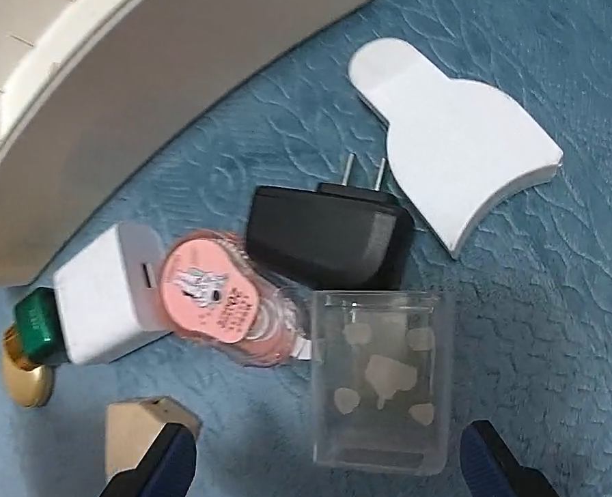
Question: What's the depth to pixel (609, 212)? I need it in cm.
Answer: 12.4 cm

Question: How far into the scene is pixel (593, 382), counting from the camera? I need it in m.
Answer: 0.118 m

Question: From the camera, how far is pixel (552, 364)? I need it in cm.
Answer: 12.5 cm

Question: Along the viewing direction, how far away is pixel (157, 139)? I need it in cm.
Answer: 19.7 cm

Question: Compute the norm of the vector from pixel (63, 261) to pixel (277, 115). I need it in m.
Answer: 0.155 m

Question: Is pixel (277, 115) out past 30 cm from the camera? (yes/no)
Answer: no

